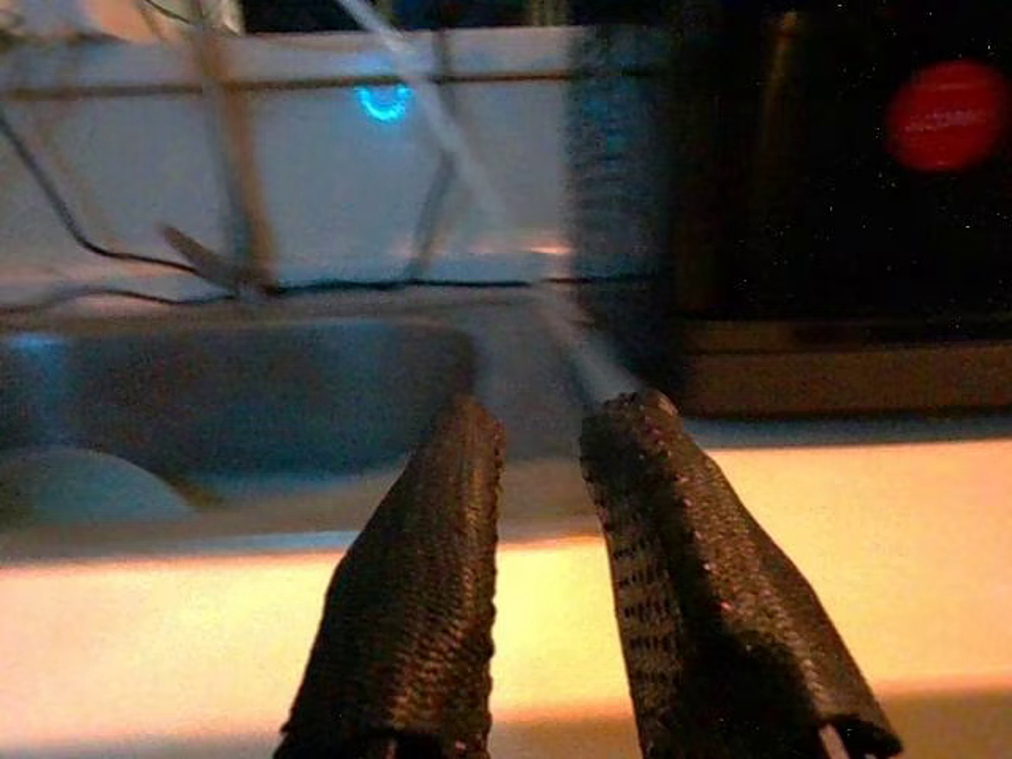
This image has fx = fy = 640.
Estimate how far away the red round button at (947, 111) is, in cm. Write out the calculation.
Actual span ≈ 4.1 cm
Edges: (947, 62), (947, 171)
Span in pixels = 171 - 62 = 109 px
Depth = focal length * actual span / span in pixels = 640 * 4.1 / 109 = 24.1 cm
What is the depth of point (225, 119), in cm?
57.0
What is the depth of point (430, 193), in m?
0.62
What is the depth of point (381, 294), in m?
0.61
